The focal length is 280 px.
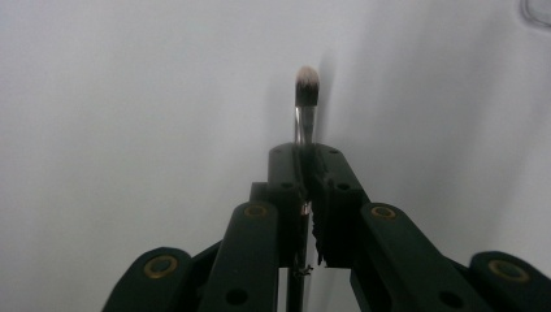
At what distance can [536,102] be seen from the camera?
0.400 ft

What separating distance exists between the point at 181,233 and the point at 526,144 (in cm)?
16.3

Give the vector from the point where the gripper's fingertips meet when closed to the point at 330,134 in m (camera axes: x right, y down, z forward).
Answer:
(0.016, -0.016, 0.014)

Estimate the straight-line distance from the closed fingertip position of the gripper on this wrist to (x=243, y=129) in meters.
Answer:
0.033

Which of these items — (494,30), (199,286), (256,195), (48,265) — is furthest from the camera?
(48,265)

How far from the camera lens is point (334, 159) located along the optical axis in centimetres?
9.3

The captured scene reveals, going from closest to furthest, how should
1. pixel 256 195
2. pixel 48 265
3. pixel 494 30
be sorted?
pixel 256 195 < pixel 494 30 < pixel 48 265

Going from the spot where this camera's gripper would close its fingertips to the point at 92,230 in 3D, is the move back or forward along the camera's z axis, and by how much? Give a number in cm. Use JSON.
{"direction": "forward", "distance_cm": 2.4}

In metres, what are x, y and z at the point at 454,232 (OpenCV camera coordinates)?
(0.085, 0.036, 0.133)

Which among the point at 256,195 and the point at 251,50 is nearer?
the point at 256,195

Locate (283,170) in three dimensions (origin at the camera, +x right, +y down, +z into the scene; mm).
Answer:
(3, 5, 89)

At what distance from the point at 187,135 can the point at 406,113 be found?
98mm

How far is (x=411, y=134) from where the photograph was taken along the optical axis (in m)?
0.125

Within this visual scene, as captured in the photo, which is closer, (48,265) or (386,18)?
(386,18)

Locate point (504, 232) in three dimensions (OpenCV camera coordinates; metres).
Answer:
(0.108, 0.036, 0.132)

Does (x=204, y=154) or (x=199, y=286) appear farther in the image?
(x=204, y=154)

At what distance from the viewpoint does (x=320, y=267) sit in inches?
5.21

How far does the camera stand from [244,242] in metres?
0.061

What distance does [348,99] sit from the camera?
12.3 centimetres

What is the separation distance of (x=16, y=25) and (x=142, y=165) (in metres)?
0.079

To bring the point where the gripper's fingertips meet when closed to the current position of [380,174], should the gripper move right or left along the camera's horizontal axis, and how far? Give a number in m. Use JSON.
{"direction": "right", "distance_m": 0.039}

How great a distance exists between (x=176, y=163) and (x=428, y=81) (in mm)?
118

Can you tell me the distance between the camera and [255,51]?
121mm

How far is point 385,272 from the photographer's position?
56 millimetres

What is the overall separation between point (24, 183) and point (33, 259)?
0.127 ft

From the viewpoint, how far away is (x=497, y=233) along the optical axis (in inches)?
5.21

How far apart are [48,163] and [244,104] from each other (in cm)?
9.6
